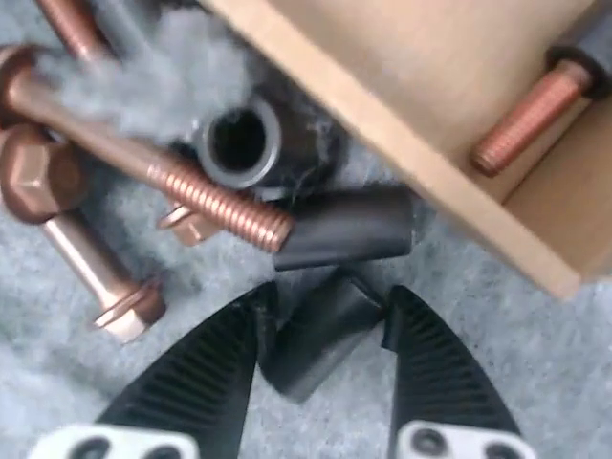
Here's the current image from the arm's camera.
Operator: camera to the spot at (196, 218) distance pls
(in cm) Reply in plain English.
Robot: Roughly 10.5 centimeters from the viewpoint.
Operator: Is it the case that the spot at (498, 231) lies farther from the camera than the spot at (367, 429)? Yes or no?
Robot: No
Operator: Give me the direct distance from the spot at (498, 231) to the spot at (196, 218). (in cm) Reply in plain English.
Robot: ~6.8 centimeters
